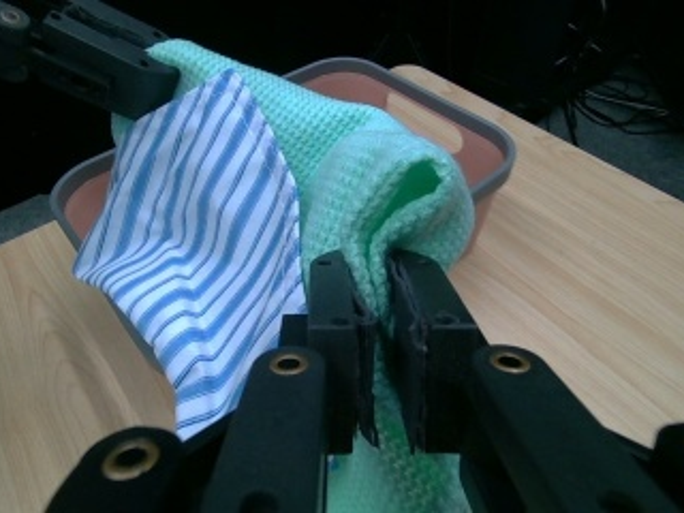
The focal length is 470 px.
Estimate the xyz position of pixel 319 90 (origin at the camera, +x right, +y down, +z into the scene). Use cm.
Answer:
(-2.0, -14.2, 39.9)

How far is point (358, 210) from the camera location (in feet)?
0.323

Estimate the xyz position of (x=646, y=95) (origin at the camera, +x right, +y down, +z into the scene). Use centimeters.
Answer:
(110.5, -58.6, 170.4)

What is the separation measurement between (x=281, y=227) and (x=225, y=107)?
0.144ft

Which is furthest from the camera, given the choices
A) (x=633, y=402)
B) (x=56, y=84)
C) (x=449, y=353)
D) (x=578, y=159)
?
(x=578, y=159)

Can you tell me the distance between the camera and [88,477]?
0.172ft

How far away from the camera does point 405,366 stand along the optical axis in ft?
0.277

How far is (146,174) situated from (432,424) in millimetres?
124

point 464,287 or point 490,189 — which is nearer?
point 490,189

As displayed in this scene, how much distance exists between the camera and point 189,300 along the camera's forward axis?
126 millimetres

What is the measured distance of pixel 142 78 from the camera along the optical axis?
14.7cm

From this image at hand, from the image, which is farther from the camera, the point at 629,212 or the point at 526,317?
the point at 629,212

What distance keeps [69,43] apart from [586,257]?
35.9 cm

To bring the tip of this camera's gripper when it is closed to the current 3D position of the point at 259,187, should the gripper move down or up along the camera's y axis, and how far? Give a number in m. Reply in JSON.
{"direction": "up", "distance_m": 0.028}

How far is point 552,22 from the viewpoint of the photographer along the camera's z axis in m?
1.337

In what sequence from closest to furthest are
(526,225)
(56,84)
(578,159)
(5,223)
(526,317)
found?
(56,84)
(526,317)
(526,225)
(578,159)
(5,223)

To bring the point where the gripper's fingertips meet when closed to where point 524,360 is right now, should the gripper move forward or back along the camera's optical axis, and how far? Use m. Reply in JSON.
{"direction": "back", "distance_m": 0.041}

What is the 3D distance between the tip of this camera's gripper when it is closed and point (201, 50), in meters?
0.105

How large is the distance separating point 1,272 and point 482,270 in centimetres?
37.5

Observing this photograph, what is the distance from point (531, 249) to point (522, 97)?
135.6 centimetres

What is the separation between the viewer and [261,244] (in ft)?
0.398

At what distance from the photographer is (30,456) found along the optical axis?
267 mm

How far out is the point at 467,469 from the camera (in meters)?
0.074

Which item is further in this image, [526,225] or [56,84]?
[526,225]

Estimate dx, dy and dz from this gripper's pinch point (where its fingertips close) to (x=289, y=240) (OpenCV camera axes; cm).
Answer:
(-1.9, -1.3, 0.3)

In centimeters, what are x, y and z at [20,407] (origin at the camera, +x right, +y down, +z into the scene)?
(-20.4, 9.6, 28.6)

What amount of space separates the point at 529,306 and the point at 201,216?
26.5 centimetres
